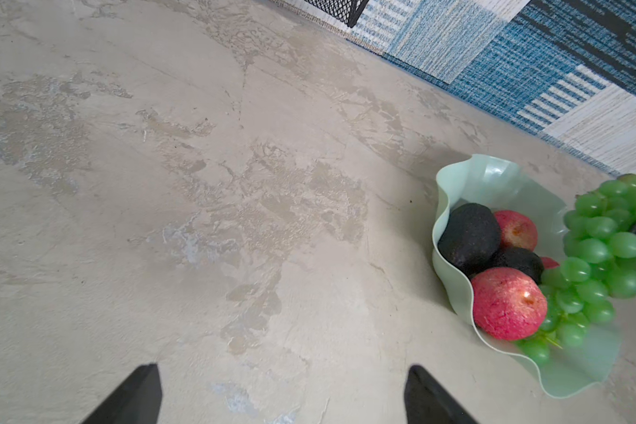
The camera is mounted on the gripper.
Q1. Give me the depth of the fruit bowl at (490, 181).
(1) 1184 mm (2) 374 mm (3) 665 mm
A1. (2) 374 mm

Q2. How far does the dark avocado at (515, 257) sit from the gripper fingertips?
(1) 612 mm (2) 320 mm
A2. (2) 320 mm

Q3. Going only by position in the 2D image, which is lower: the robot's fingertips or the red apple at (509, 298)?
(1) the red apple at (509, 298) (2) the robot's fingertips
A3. (2) the robot's fingertips

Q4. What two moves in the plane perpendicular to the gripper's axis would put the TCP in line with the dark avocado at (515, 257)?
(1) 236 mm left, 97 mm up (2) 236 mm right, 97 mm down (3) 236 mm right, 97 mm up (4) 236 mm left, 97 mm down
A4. (2) 236 mm right, 97 mm down

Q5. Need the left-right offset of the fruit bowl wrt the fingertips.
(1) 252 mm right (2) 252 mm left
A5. (1) 252 mm right

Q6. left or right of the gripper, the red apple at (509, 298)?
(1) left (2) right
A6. (2) right

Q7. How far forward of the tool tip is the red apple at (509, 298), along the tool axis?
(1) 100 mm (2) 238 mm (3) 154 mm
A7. (3) 154 mm

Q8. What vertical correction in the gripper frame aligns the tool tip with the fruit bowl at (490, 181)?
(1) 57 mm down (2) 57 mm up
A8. (1) 57 mm down

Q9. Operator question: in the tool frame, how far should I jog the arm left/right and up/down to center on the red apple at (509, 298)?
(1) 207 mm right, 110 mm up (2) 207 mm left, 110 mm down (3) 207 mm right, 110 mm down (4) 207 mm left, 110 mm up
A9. (3) 207 mm right, 110 mm down

